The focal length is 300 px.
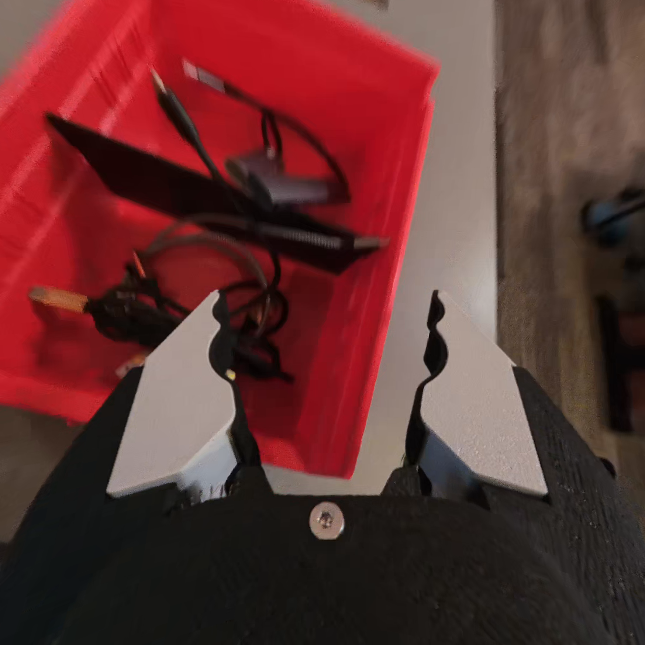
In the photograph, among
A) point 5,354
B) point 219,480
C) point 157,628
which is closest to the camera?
point 157,628

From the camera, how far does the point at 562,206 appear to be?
1345mm

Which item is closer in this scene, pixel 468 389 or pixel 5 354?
pixel 468 389

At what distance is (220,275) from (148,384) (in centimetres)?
17.6

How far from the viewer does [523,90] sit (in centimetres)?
144.1

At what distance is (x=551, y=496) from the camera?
0.057 m

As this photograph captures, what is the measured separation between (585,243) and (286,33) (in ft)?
5.492

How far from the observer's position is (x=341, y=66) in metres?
0.222

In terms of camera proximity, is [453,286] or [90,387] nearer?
[90,387]

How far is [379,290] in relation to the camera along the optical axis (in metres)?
0.173

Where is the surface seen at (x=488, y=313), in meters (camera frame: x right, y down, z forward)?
(0.168, -0.010, 0.296)

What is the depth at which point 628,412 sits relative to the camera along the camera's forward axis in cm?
115.8

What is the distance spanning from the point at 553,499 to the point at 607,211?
6.319 feet

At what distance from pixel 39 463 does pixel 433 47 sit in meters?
0.564

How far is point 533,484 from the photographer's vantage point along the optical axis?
59 millimetres

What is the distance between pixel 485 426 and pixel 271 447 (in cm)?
14.1

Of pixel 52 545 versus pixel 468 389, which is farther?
pixel 468 389

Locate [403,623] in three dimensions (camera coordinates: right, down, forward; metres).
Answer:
(0.011, 0.040, 0.041)

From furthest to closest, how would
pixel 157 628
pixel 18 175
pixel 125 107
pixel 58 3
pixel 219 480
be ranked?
pixel 58 3 → pixel 125 107 → pixel 18 175 → pixel 219 480 → pixel 157 628

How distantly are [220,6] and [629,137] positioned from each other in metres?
2.342

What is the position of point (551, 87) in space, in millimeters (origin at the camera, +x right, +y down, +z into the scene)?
(1208, -1240, 1496)

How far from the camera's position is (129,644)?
0.132 feet

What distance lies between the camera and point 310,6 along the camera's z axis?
0.194 metres
